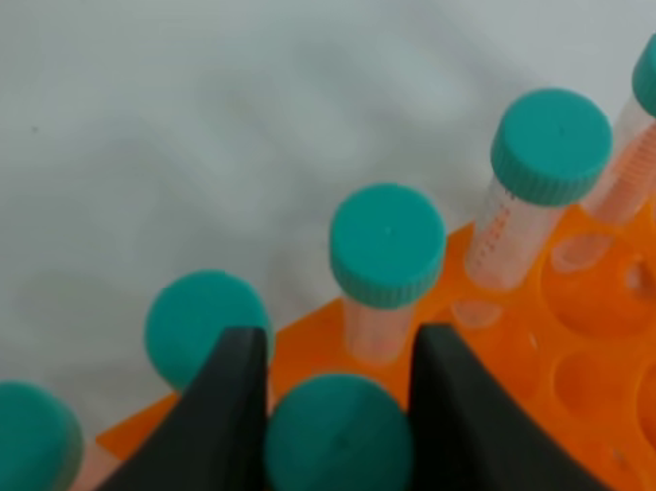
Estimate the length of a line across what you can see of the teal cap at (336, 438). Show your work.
Physical size ~ 1.8 cm
Opposite edges: (266, 438), (411, 438)
Size in the image = 411 - 266 = 145 px
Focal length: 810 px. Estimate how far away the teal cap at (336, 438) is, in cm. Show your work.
Depth = focal length * physical size / size in the image = 810 * 1.8 / 145 = 10.1 cm
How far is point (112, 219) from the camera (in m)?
0.300
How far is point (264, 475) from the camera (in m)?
0.110
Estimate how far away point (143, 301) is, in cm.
28.6
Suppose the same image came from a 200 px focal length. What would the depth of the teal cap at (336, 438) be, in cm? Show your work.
Depth = focal length * physical size / size in the image = 200 * 1.8 / 145 = 2.5 cm
